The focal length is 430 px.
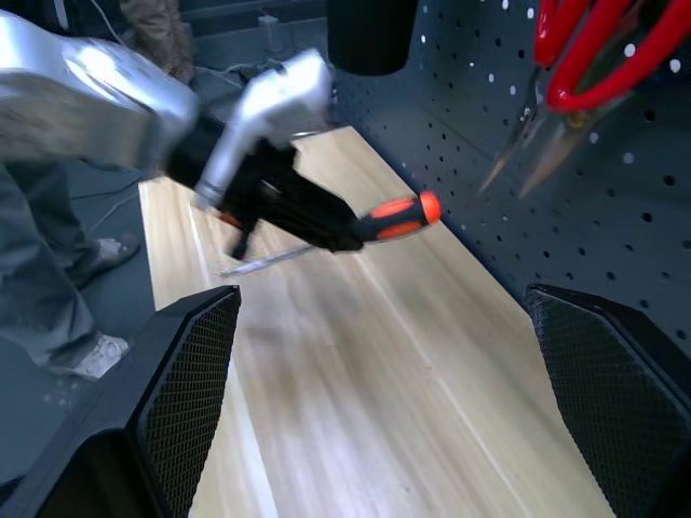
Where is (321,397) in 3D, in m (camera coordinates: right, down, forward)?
(-0.014, 0.104, 0.317)

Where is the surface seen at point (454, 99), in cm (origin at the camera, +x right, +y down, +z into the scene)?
(9.6, -13.4, 36.1)

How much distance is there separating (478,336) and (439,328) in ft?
0.103

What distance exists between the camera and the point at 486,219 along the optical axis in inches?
14.79

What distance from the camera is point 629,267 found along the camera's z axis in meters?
0.251

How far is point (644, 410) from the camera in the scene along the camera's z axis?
65 millimetres

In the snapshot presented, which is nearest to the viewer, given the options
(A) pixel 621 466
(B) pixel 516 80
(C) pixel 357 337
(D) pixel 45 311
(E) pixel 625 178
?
(A) pixel 621 466

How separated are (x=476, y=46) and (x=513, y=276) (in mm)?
186

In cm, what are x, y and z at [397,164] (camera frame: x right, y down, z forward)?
(6.8, -11.2, 51.1)

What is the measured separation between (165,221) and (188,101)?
0.848ft

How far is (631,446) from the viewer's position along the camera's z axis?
0.224 feet

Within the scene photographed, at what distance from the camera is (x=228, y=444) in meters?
0.297

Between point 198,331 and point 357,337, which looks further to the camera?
point 357,337

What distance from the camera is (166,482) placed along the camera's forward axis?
6.4 centimetres

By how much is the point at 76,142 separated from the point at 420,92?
0.984 feet

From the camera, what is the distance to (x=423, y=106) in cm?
41.1

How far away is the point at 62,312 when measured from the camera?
1040 millimetres

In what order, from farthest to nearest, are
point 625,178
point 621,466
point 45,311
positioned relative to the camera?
point 45,311 → point 625,178 → point 621,466

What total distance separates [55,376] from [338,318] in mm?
1095

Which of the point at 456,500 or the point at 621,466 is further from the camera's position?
the point at 456,500

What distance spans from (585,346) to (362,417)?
247 millimetres

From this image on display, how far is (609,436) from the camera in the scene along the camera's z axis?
74 mm

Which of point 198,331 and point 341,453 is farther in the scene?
point 341,453
